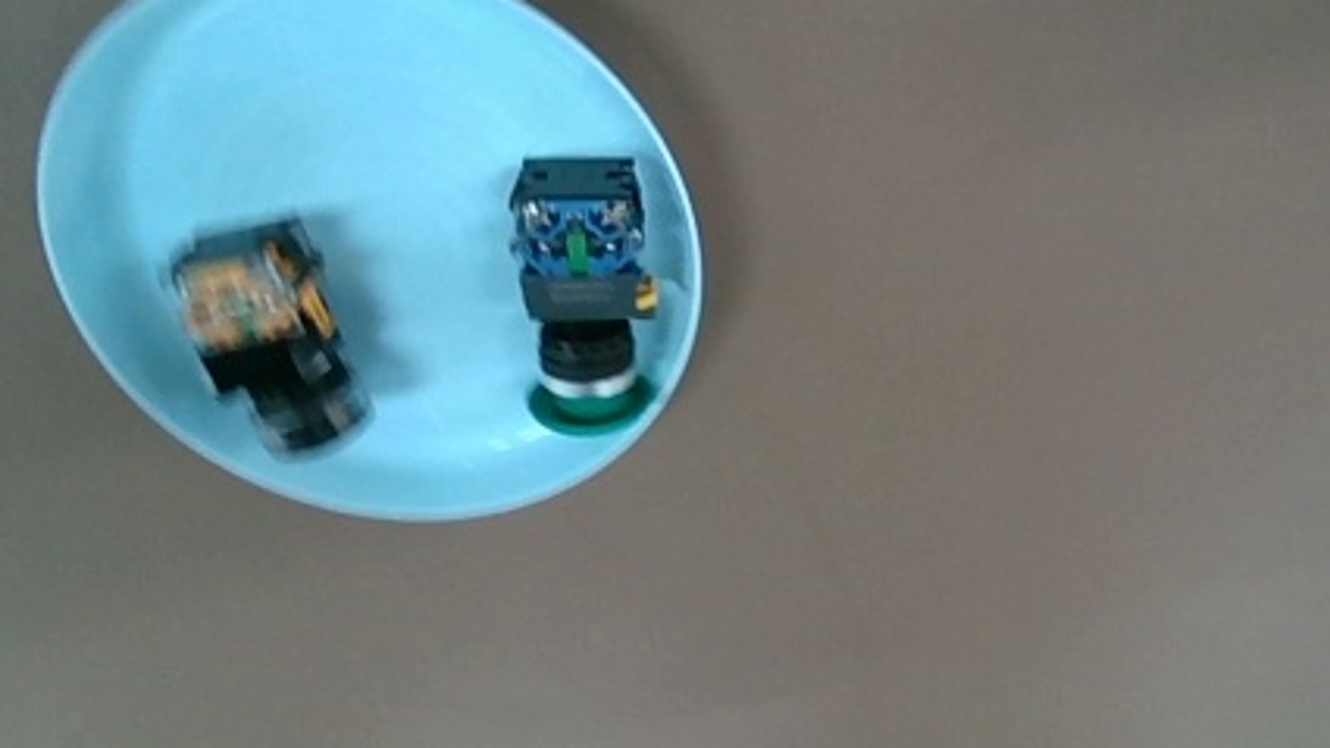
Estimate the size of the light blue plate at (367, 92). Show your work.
Actual size ≈ 18.3 cm
Opposite edges: (87, 45), (652, 422)
Size in pixels = √((652 − 87)² + (422 − 45)²) = 679 px
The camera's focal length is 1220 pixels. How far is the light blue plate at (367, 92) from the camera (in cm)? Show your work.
Depth = focal length × actual size / size in pixels = 1220 × 18.3 / 679 = 32.9 cm
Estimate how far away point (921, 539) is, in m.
0.448
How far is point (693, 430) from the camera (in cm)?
41.4
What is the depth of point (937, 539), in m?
0.449
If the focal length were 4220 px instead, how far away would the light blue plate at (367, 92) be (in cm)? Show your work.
Depth = focal length × actual size / size in pixels = 4220 × 18.3 / 679 = 113.7 cm
